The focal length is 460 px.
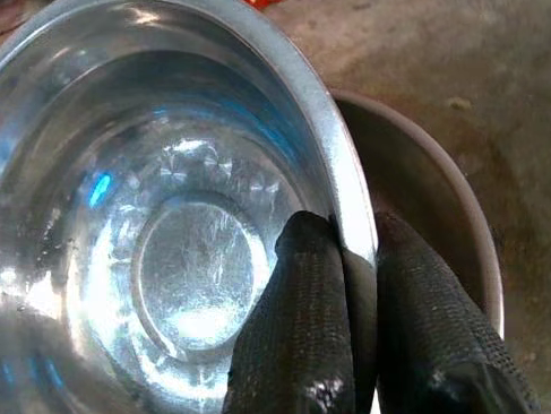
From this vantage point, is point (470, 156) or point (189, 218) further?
point (470, 156)

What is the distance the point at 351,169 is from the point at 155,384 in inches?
4.18

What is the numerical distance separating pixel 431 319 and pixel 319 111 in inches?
1.61

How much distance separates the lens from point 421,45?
8.89 inches

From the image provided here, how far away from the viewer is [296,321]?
0.063 meters

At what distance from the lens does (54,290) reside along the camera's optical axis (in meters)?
0.165

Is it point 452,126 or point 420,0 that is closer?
point 452,126

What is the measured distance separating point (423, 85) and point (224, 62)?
128 mm

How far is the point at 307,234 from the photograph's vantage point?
78 millimetres

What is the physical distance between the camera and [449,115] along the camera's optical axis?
19.7cm

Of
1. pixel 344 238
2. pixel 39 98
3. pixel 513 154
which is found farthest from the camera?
pixel 513 154

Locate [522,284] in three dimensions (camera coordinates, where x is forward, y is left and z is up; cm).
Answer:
(15.1, -8.4, -2.6)

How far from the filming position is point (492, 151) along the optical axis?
181 millimetres

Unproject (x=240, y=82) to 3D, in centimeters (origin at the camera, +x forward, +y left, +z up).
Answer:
(12.0, 0.9, 3.3)

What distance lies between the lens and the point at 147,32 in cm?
12.3

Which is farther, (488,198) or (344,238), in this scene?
(488,198)

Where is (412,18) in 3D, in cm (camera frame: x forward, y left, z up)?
(23.9, -7.4, 10.2)

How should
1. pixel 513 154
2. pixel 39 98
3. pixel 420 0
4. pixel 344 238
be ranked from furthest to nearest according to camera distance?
pixel 420 0
pixel 513 154
pixel 39 98
pixel 344 238

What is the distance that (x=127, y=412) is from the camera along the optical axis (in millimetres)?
149

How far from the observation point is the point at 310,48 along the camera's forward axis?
25.6 cm

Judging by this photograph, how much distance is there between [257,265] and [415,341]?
0.077 meters

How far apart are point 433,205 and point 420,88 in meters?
0.069

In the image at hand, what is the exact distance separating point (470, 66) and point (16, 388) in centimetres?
22.1
